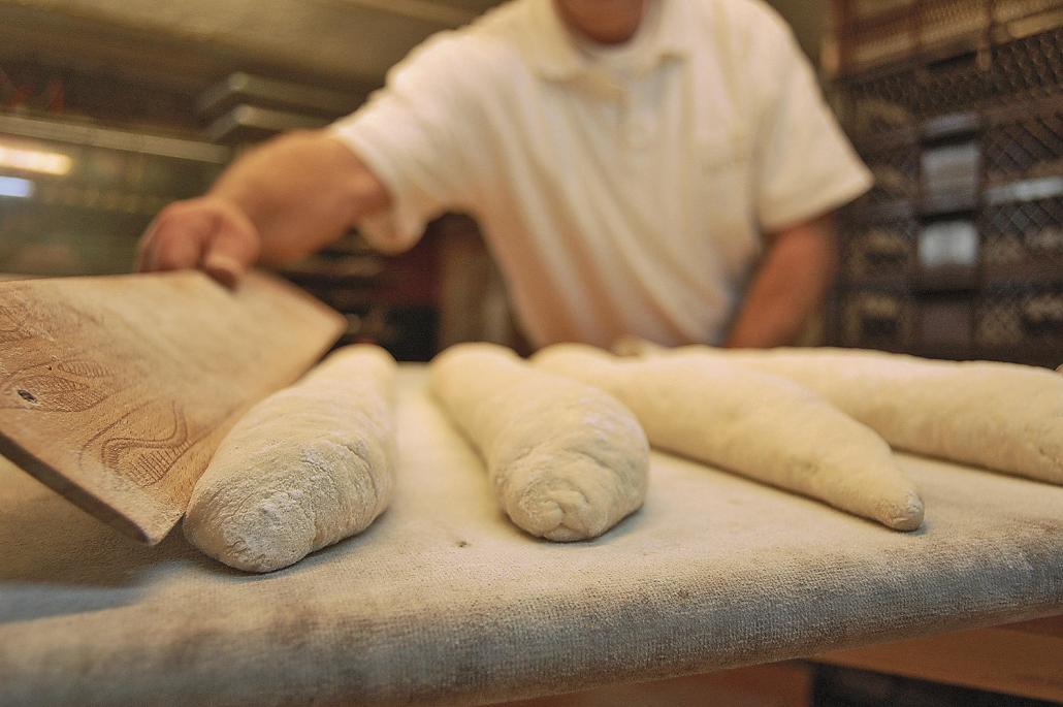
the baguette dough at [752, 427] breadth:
8.2 centimetres
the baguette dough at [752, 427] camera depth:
69.7 centimetres
